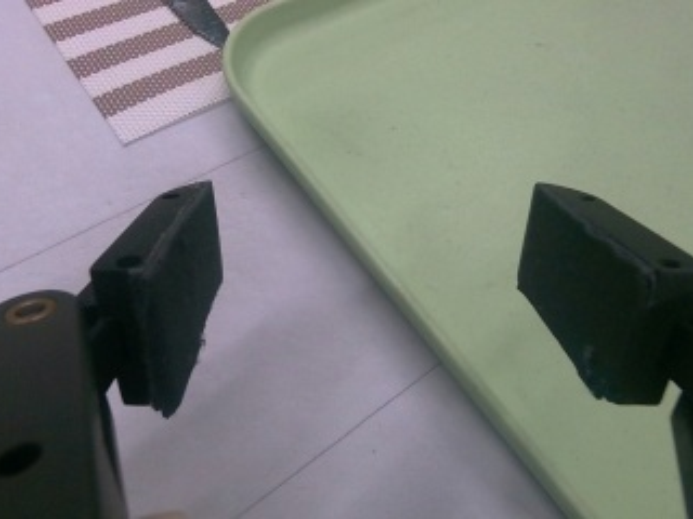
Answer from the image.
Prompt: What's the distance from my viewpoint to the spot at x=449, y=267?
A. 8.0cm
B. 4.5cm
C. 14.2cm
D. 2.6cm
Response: C

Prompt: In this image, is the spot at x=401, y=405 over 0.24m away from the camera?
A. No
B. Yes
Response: A

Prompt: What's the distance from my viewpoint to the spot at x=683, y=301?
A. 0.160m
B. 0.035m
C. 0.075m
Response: C

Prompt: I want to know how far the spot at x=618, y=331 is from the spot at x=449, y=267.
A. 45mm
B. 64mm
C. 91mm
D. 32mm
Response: B

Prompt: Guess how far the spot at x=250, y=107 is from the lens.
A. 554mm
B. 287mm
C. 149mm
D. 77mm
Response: C

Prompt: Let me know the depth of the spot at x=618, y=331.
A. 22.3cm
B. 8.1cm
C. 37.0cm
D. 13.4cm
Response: B

